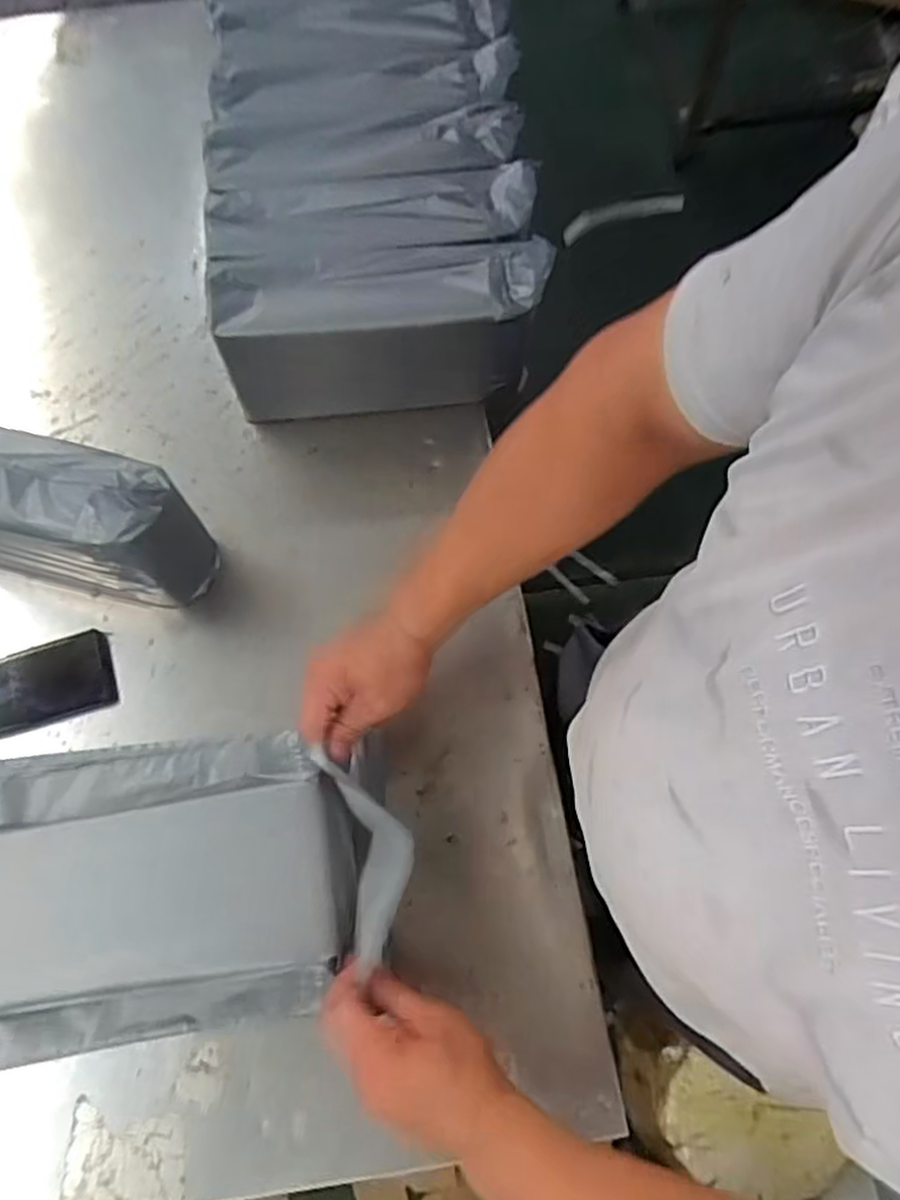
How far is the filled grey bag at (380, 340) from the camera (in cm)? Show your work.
Edge pixels: (208, 325), (542, 295)
Real size ≈ 33.2 cm
Size in pixels = √((542 − 208)² + (325 − 295)²) = 335 px
Focal length ≈ 730 px
Depth = focal length × real size / size in pixels = 730 × 33.2 / 335 = 72.3 cm
